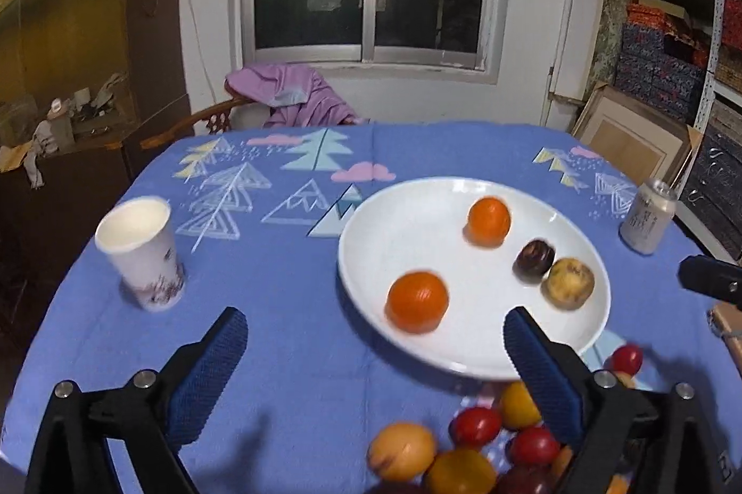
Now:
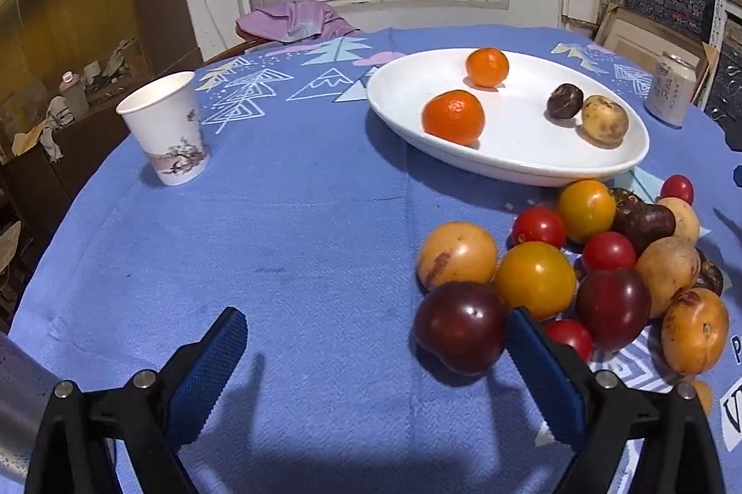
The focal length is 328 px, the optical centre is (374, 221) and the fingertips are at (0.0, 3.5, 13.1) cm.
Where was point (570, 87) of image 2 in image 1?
[542, 245]
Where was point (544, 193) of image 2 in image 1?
[490, 383]
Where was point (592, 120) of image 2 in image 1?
[557, 288]
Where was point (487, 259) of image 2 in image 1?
[424, 459]
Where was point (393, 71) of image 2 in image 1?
[367, 216]
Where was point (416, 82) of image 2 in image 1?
[389, 234]
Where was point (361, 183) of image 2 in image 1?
[326, 357]
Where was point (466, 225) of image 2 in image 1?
[412, 427]
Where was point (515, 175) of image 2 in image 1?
[464, 374]
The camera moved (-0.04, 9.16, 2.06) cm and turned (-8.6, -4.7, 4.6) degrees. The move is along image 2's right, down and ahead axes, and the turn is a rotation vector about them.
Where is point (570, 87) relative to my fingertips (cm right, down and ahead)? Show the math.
Match in image 1: (542, 245)
Lens distortion: too large to triangulate
Depth ≈ 24.1 cm
Right of the camera ≈ 17.7 cm
Down from the camera ≈ -12.2 cm
From the fingertips = (right, down, depth) - fingertips = (17.7, -12.2, 24.1) - (0.0, 3.5, 13.1) = (17.7, -15.7, 11.0) cm
If I closed now, would that point be between the fingertips? no
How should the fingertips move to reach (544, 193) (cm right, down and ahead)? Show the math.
Match in image 1: (490, 383)
Lens distortion: too large to triangulate
Depth ≈ 20.5 cm
Right of the camera ≈ 11.7 cm
Down from the camera ≈ -1.9 cm
From the fingertips = (right, down, depth) - fingertips = (11.7, -1.9, 20.5) - (0.0, 3.5, 13.1) = (11.7, -5.4, 7.4) cm
If I closed now, would that point be between the fingertips? no
